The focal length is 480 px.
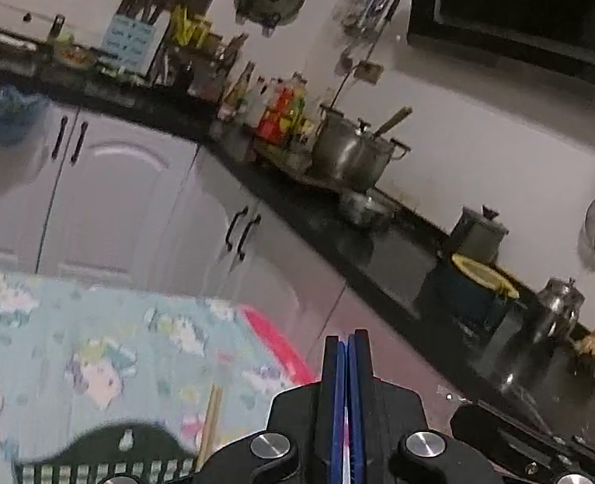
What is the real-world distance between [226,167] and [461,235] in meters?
0.668

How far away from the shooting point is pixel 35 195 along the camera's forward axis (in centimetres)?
129.1

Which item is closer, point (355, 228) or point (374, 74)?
point (355, 228)

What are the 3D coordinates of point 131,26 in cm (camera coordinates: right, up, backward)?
(-66.2, 83.3, -166.3)

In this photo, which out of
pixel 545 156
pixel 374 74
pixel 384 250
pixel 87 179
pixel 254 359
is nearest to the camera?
pixel 254 359

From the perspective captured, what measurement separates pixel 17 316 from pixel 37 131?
33.32 inches

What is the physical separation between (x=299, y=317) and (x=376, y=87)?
3.604 ft

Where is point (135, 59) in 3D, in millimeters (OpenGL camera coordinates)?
(-648, 712, -1717)

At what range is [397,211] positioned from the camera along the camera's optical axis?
1.449m

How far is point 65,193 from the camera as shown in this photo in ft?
4.391

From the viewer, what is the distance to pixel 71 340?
0.579 metres

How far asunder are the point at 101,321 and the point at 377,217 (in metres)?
0.669

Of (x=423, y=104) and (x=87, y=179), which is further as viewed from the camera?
(x=423, y=104)

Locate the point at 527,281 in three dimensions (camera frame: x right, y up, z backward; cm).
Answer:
(59.7, -10.4, -114.3)

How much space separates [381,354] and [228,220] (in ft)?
2.087

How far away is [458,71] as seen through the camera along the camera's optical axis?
4.729 feet

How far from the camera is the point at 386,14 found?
173.9 cm

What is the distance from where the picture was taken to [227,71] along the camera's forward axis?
73.59 inches

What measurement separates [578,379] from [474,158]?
0.777 meters

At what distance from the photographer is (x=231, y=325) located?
80.8 centimetres

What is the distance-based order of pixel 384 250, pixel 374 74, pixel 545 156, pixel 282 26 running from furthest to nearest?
1. pixel 282 26
2. pixel 374 74
3. pixel 545 156
4. pixel 384 250

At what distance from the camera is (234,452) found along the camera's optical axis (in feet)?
0.255

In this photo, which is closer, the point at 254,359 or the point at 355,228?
the point at 254,359
